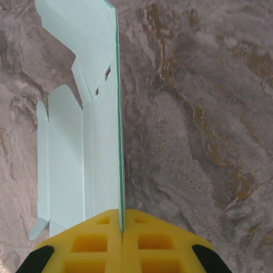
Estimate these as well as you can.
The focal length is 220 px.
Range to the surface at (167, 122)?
roughly 11.8 in

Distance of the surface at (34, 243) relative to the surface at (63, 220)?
roughly 4.5 in

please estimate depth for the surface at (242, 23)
roughly 11.7 in

